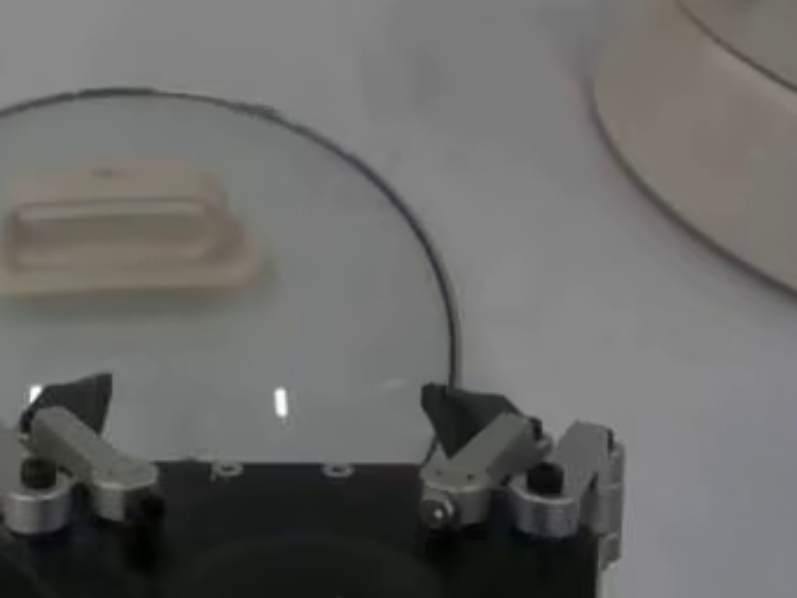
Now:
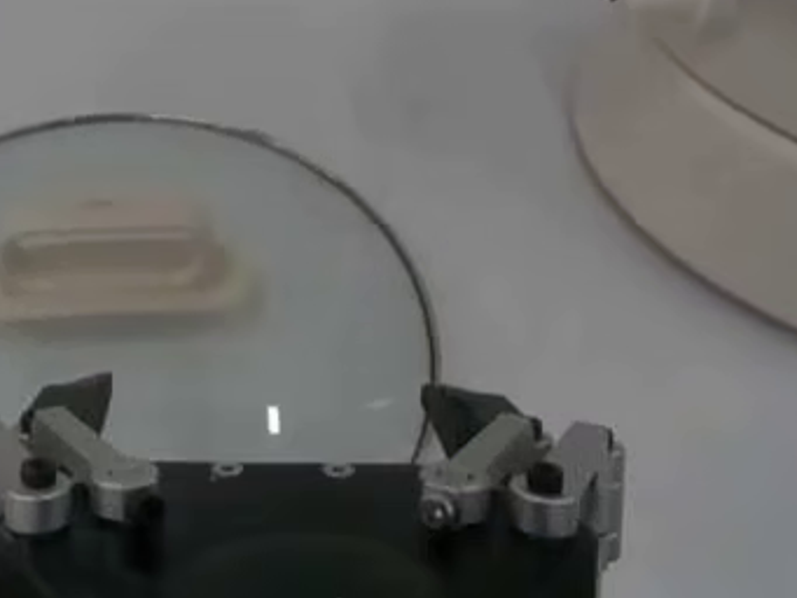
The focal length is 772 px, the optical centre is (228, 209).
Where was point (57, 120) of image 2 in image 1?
[59, 93]
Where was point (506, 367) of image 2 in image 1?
[527, 345]
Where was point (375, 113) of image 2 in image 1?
[386, 88]
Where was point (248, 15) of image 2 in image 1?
out of view
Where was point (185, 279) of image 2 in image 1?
[196, 253]
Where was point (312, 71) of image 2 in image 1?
[320, 45]
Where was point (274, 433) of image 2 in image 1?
[282, 415]
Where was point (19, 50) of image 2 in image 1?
[19, 23]
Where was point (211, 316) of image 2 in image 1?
[222, 293]
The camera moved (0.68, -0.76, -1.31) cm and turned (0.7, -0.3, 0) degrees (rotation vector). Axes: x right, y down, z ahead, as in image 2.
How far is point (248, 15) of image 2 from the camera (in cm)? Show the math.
Same point in image 1: out of view, so can't triangulate
Depth by eye ≈ 55.2 cm
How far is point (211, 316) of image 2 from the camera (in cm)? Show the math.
Same point in image 1: (222, 293)
Lens distortion: small
Corrected for the turn = (222, 293) rotated by (-0.7, 0.3, 0) degrees = (226, 303)
Disparity in x = 226 - 211 = 15 px
Pixels from centre = 226 - 228 = -2 px
Depth = (focal length × move right - pixels from centre × move ahead) / disparity = (772 × 0.68 - (-2) × (-1.31)) / 15 = (524.96 - 2.62) / 15 = 522.34 / 15 = 34.8 cm
